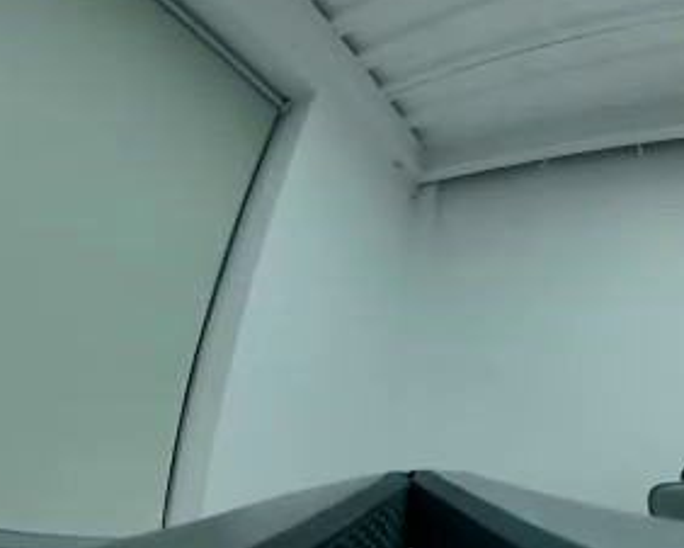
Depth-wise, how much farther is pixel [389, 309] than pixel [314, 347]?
0.48m
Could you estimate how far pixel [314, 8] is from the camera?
1.62m
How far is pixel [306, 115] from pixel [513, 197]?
1.28m
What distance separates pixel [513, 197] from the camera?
2.03m
